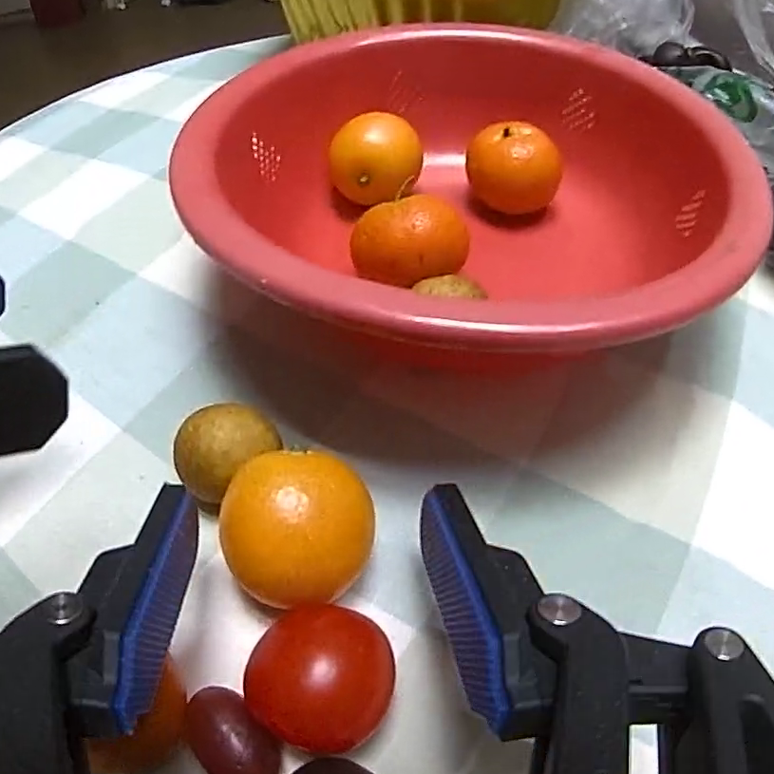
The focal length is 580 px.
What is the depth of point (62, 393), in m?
0.094
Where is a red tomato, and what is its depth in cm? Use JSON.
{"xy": [322, 667], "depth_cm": 9.9}
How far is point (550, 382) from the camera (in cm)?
16.8
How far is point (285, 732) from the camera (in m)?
0.097
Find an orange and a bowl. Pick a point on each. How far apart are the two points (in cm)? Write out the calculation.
Orange: at (295, 513), depth ≈ 11.8 cm
Bowl: at (660, 221), depth ≈ 18.3 cm
Gap across the image ≈ 15.6 cm
Depth gap = 18.3 - 11.8 = 6.5 cm
Total distance = √(gap across the image² + depth gap²) = √(15.6² + 6.5²) = 16.9 cm
